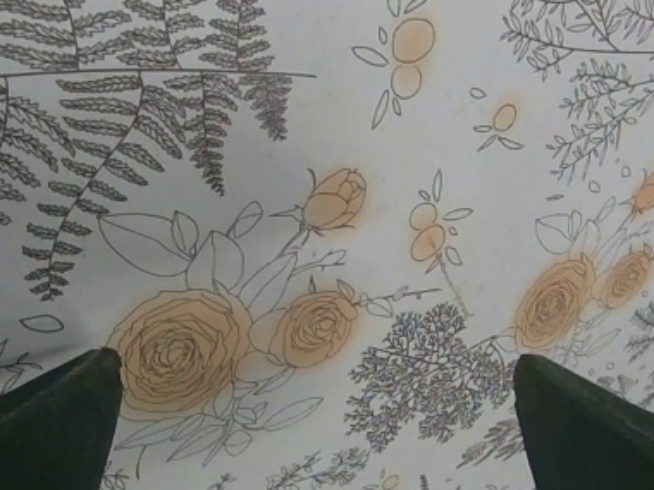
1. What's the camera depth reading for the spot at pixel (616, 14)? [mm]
201 mm or so.
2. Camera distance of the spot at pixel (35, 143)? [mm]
133 mm from the camera.
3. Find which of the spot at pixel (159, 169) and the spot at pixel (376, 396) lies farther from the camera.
The spot at pixel (376, 396) is further away.
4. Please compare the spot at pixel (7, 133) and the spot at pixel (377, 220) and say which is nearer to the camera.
The closer one is the spot at pixel (7, 133).
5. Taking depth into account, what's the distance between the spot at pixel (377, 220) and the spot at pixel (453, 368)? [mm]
It comes to 77 mm.
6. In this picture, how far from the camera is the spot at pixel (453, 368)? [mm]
The depth is 238 mm.
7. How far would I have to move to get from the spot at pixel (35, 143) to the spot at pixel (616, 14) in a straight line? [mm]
About 165 mm apart.
